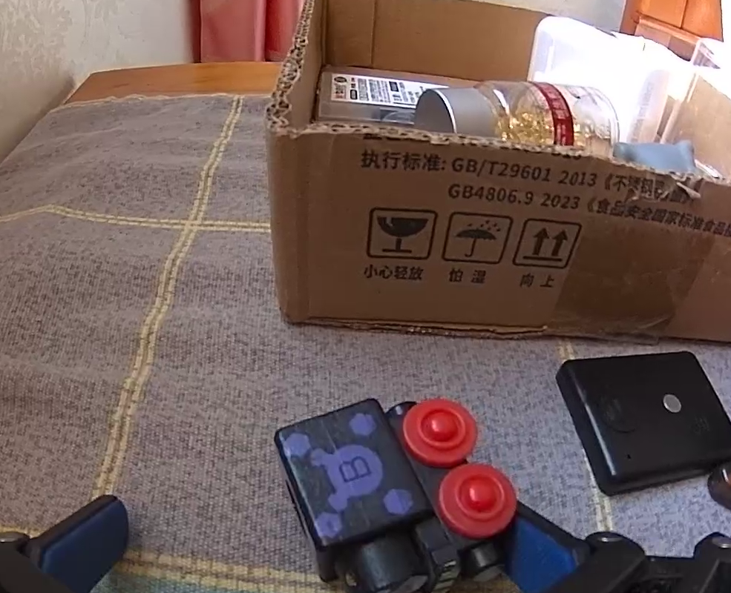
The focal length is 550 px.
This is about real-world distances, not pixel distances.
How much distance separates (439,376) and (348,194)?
0.070m

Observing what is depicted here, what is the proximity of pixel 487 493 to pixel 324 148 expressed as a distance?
0.322 ft

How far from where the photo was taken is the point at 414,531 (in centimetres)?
12.0

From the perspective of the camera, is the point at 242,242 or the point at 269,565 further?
the point at 242,242

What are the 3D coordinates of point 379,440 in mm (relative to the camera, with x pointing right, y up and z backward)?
(4, -35, -133)

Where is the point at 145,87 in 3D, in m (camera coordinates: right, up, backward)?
(-0.155, 0.158, -0.363)

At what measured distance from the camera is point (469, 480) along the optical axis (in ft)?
0.413

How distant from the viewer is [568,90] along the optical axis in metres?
0.235

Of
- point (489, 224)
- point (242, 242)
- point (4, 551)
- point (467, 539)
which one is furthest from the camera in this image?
point (242, 242)

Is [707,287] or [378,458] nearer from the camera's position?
[378,458]

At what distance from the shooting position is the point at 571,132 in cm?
22.9

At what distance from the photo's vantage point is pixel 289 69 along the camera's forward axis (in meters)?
0.178

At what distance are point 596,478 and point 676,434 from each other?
1.45 inches

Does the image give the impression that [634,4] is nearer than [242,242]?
No

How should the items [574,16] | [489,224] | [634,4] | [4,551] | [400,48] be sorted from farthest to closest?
[574,16], [634,4], [400,48], [489,224], [4,551]

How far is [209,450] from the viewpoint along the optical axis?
0.157 m

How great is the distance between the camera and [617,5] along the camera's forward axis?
1221mm

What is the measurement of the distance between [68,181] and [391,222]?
0.184 meters

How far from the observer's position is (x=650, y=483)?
0.159 m

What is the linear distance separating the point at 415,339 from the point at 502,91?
0.119 m

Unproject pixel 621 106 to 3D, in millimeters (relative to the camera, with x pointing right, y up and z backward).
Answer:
(151, 115, -289)

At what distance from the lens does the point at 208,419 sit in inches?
6.50

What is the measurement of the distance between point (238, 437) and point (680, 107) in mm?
350
